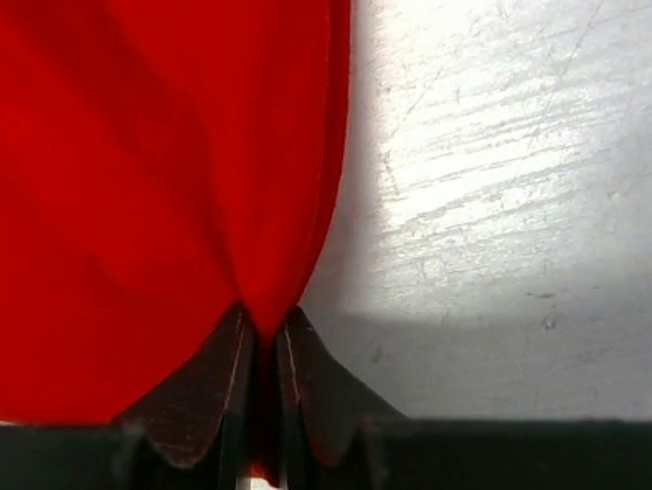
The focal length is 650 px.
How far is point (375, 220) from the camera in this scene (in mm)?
141

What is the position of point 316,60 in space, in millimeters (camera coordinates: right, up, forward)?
(-2, 39, 138)

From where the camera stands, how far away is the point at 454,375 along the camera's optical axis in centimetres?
13.7

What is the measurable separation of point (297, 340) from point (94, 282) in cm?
7.5

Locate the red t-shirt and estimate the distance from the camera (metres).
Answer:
(40, 114), 0.165 metres

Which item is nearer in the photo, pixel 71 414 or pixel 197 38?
pixel 197 38

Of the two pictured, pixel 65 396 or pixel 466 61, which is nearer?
pixel 466 61

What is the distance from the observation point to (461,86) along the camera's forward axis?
132 mm

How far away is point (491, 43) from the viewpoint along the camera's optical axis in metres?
0.129

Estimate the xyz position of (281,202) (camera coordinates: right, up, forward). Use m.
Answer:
(-0.010, 0.009, 0.141)

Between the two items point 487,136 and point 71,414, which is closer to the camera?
point 487,136

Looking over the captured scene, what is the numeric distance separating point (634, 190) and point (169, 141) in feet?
0.325

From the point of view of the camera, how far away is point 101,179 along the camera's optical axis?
0.159 meters

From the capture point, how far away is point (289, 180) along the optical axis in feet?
0.461

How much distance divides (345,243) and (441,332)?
0.091 feet

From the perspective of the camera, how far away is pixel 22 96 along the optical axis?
0.548 ft

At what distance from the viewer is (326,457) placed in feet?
0.131

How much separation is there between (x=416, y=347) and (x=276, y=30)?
7.4cm
